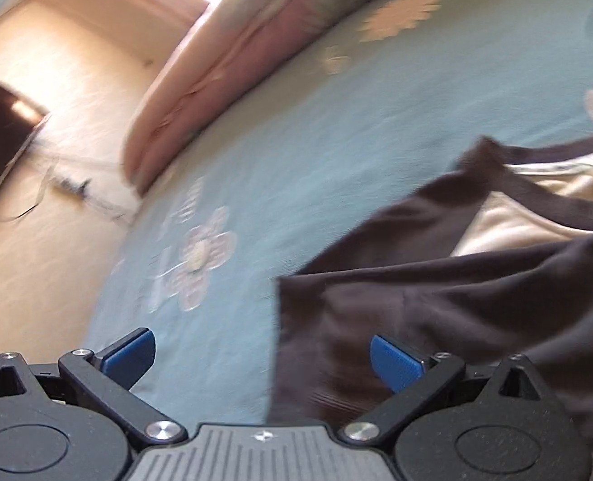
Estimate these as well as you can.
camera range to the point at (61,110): 145.8cm
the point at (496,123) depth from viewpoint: 21.1cm
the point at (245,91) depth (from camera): 74.5cm
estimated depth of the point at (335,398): 18.8cm
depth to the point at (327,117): 39.9cm
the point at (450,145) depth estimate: 23.7cm
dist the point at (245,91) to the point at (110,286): 67.0cm
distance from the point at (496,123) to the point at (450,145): 4.3cm
